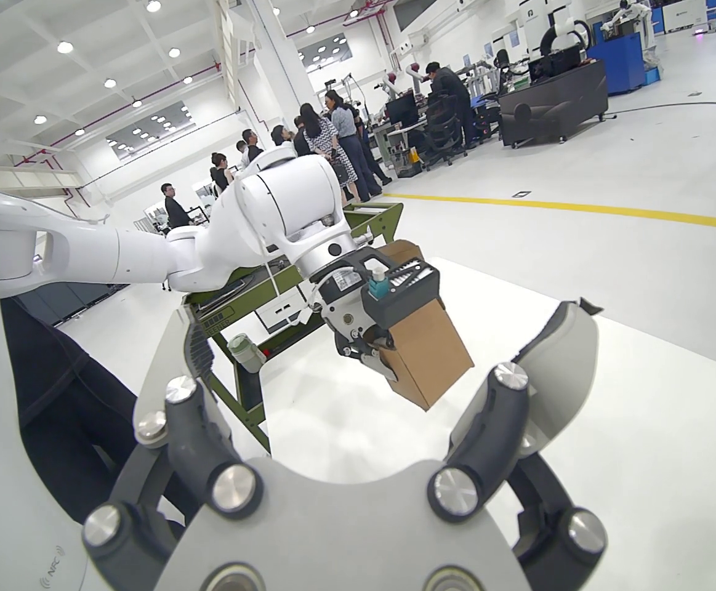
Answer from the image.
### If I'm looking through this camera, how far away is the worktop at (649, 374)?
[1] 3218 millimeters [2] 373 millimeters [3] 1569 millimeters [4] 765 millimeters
[2]

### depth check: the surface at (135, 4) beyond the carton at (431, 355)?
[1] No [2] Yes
[2]

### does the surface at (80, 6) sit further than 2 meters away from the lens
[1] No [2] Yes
[2]

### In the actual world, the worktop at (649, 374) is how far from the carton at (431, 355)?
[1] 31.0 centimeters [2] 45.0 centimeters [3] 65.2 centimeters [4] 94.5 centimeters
[1]

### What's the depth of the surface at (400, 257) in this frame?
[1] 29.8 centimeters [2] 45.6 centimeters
[1]

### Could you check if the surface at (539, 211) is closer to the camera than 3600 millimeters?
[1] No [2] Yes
[2]

